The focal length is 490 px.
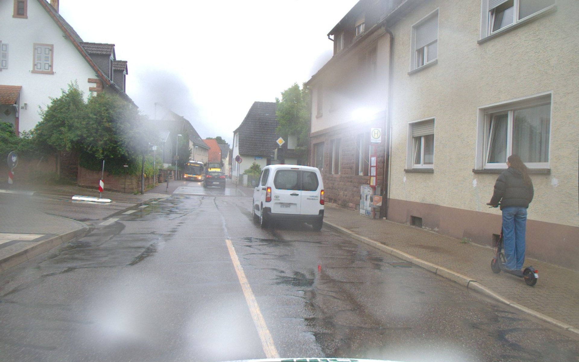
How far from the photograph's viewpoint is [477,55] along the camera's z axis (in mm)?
11569

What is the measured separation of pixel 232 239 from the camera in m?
11.1

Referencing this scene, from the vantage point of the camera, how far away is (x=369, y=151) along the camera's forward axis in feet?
63.4

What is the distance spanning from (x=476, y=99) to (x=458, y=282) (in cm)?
511

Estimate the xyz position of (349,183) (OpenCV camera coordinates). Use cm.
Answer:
(239, 24, 2123)

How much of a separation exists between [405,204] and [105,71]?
23.2 m

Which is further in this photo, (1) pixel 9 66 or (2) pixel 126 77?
(2) pixel 126 77

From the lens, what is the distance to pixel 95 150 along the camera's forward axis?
84.5ft

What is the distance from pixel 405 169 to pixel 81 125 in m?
18.1

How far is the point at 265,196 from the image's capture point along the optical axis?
13.8 m

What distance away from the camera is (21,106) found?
28.3 m

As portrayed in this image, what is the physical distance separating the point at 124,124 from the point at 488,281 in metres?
23.7

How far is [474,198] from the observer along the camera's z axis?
1149 centimetres

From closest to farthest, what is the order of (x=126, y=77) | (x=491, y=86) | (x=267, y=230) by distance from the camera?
(x=491, y=86) < (x=267, y=230) < (x=126, y=77)

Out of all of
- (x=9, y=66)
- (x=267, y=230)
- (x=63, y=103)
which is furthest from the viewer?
(x=9, y=66)

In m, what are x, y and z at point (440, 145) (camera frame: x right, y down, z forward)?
(3.96, -0.83, 13.19)

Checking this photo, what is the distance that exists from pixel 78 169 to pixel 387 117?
20151 mm

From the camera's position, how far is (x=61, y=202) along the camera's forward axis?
65.8 ft

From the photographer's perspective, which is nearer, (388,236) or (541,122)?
(541,122)

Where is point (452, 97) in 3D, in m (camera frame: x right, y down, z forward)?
(4.11, -1.99, 12.62)

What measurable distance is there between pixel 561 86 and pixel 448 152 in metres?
4.12

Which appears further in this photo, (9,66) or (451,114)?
(9,66)

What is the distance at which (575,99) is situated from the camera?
846cm
